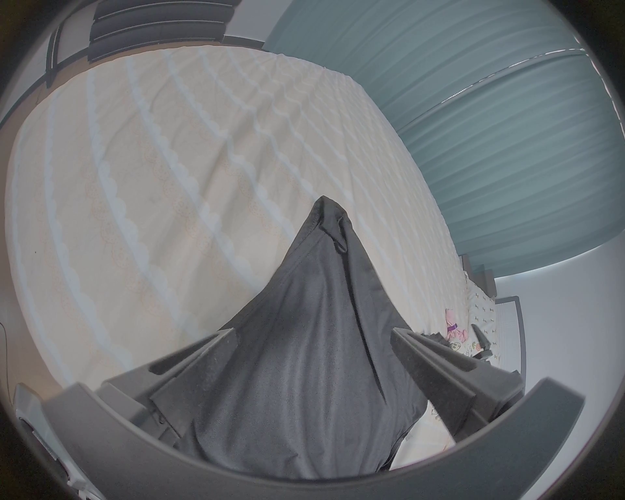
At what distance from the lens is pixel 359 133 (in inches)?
18.21

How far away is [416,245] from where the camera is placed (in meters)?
0.484

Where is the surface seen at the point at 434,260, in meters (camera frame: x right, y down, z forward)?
(0.493, 0.040, 0.590)

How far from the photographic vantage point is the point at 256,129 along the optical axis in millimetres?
223

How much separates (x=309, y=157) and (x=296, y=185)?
81 mm

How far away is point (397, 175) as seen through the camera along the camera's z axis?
55.6 centimetres

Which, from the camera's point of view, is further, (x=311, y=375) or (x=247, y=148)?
(x=247, y=148)

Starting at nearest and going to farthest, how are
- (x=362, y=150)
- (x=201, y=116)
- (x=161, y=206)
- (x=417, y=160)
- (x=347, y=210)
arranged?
(x=161, y=206) < (x=201, y=116) < (x=347, y=210) < (x=362, y=150) < (x=417, y=160)

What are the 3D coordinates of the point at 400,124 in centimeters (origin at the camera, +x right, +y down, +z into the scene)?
(68.2, -96.7, 101.9)

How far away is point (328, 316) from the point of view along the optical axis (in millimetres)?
216

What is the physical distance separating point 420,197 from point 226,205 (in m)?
0.820

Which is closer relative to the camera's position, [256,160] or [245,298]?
[245,298]

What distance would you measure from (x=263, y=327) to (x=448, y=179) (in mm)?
1600

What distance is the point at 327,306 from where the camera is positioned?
0.719ft

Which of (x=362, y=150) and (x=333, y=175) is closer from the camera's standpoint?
(x=333, y=175)

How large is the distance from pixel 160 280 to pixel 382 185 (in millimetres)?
505

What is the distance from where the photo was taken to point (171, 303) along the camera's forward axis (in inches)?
4.83

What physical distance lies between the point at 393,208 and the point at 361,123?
0.353 metres

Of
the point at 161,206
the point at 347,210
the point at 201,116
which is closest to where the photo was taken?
the point at 161,206

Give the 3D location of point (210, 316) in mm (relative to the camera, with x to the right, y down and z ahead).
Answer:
(-97, 63, 142)

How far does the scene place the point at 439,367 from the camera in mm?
49

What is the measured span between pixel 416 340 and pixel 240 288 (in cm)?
15.8

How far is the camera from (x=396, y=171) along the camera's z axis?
1.851 ft
